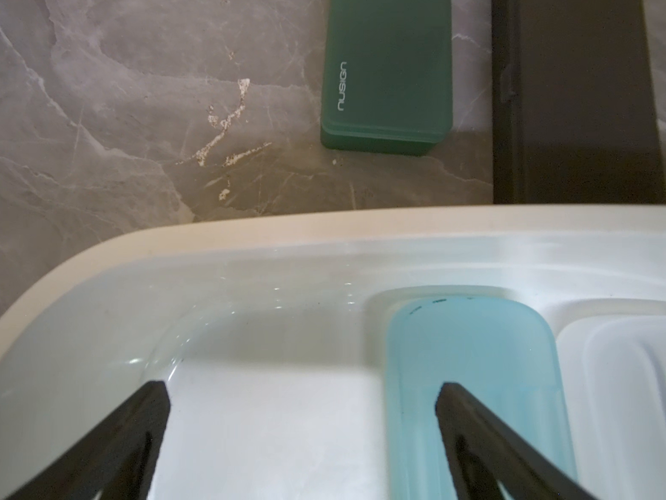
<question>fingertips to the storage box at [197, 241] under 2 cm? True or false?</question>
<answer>False.</answer>
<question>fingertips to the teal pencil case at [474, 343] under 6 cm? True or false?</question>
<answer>False.</answer>
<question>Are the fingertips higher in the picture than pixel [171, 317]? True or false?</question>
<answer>False.</answer>
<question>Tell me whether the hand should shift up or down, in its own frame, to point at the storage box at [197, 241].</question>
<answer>Up.</answer>
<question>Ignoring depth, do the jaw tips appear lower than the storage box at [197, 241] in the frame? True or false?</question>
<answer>True.</answer>
